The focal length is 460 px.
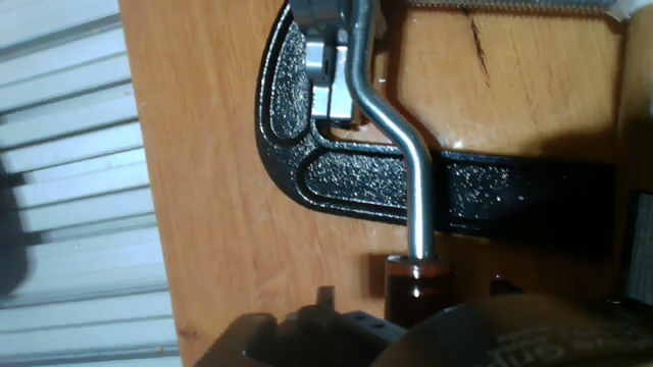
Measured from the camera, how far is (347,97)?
238 mm

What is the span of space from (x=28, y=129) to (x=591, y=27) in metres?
0.365

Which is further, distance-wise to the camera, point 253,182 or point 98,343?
point 98,343

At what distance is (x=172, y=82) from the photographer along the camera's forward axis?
29.6cm

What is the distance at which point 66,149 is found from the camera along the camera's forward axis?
0.325 m

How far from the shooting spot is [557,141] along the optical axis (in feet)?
0.788

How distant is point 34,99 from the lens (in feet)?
1.080

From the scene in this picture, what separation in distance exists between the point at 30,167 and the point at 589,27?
14.49 inches

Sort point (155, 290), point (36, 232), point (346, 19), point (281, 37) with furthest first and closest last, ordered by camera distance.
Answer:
point (36, 232), point (155, 290), point (281, 37), point (346, 19)

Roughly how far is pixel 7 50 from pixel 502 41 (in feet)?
1.103

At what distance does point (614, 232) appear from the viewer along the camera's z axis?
0.746 feet

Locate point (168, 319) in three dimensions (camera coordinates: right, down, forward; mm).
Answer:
(-110, 90, 311)

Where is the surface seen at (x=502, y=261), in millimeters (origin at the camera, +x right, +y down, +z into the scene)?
(92, 41, 251)

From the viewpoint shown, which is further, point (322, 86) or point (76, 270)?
point (76, 270)

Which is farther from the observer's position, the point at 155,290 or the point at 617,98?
the point at 155,290

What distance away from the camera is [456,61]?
9.89 inches

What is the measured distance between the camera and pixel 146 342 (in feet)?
1.040

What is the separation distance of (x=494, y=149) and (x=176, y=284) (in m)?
0.216

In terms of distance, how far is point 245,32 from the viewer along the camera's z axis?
28.1cm

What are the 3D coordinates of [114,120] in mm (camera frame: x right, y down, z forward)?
(-147, -44, 313)

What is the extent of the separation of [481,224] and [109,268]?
24.8 centimetres

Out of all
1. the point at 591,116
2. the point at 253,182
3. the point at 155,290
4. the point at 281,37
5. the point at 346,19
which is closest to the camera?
the point at 346,19

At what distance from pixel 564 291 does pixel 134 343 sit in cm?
27.5
